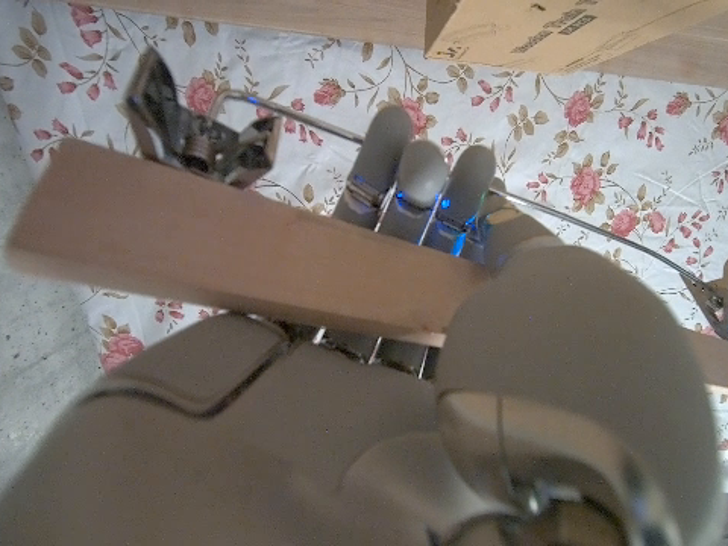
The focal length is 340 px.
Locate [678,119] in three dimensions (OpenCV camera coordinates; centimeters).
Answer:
(54.3, -24.5, 53.2)

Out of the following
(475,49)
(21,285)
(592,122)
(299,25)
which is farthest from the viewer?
(21,285)

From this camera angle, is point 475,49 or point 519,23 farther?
point 475,49

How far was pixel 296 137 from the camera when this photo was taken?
0.546 metres

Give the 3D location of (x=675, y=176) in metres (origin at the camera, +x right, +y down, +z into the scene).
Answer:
(0.563, -0.161, 0.556)

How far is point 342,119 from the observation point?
538mm

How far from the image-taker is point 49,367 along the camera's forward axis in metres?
0.687

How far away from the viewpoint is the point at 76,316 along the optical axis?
0.745 meters

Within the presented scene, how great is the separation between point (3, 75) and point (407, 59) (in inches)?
22.06

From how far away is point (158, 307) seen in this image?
0.622m

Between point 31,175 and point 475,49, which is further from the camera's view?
point 31,175

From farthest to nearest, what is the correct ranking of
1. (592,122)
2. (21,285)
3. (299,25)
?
(21,285) > (592,122) > (299,25)

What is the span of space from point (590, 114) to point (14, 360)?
3.411 ft

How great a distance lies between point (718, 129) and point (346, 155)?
0.652 meters

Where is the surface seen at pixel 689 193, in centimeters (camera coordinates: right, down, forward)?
(59.8, -13.5, 56.2)

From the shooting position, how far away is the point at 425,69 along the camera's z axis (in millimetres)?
517

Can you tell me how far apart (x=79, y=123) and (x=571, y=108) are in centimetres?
75.6

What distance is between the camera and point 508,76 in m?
0.520

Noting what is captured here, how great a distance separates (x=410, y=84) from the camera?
52.3 cm

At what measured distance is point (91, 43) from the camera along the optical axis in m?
0.511

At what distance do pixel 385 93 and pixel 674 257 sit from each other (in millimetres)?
611

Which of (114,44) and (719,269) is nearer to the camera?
(114,44)

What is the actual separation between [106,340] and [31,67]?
39.0cm
